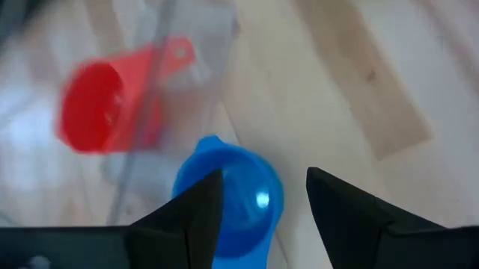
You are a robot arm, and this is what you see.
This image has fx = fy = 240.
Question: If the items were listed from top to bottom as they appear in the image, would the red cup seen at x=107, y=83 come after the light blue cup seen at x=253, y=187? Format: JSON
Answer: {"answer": "no"}

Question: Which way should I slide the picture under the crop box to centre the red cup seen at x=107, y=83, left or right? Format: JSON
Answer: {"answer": "right"}

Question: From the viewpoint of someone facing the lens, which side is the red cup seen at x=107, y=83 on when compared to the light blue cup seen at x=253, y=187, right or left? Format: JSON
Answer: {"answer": "right"}

